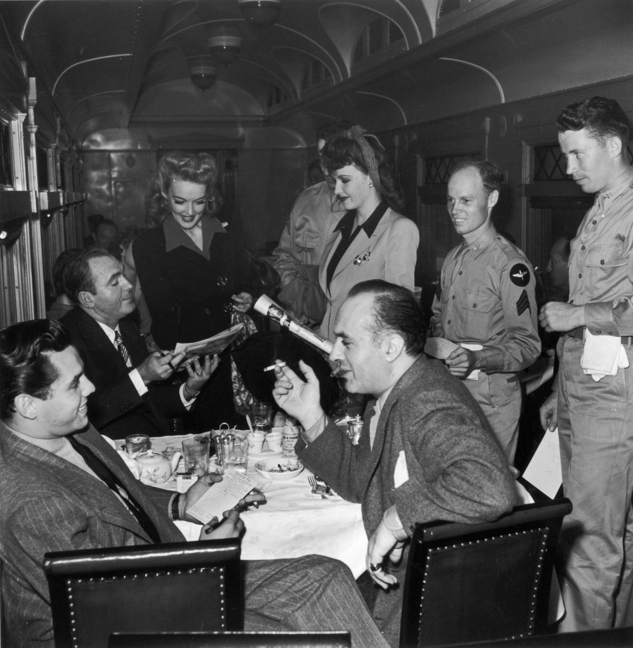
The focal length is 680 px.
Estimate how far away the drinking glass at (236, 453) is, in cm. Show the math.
Edge pixels: (236, 436), (236, 472)
Real size ≈ 12.1 cm
Size in the image = 472 − 436 = 36 px
Depth = focal length × real size / size in the image = 680 × 12.1 / 36 = 228.6 cm
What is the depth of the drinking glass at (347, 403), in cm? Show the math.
Edge pixels: (337, 377), (337, 423)
Real size ≈ 18.8 cm
Size in the image = 423 − 377 = 46 px
Depth = focal length × real size / size in the image = 680 × 18.8 / 46 = 277.9 cm
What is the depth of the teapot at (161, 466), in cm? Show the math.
Edge pixels: (135, 458), (180, 458)
Real size ≈ 14.3 cm
Size in the image = 180 − 135 = 45 px
Depth = focal length × real size / size in the image = 680 × 14.3 / 45 = 216.1 cm
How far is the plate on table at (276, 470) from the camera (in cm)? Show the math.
Edge pixels: (254, 468), (303, 468)
Real size ≈ 16.0 cm
Size in the image = 303 − 254 = 49 px
Depth = focal length × real size / size in the image = 680 × 16.0 / 49 = 222.0 cm
